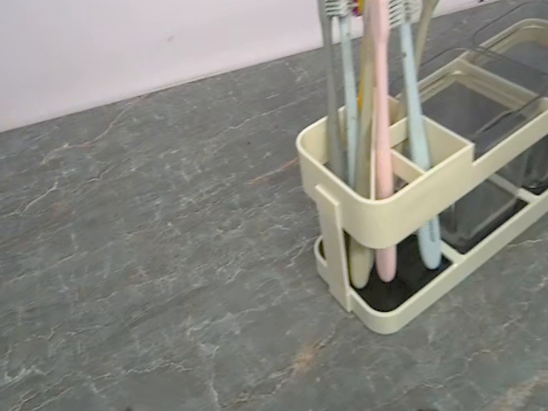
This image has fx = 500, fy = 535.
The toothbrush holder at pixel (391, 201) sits 26.9 cm from the camera.
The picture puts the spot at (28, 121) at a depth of 62.2 cm.
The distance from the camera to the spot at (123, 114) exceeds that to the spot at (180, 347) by 20.8 cm.
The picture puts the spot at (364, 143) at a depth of 29.6 cm.
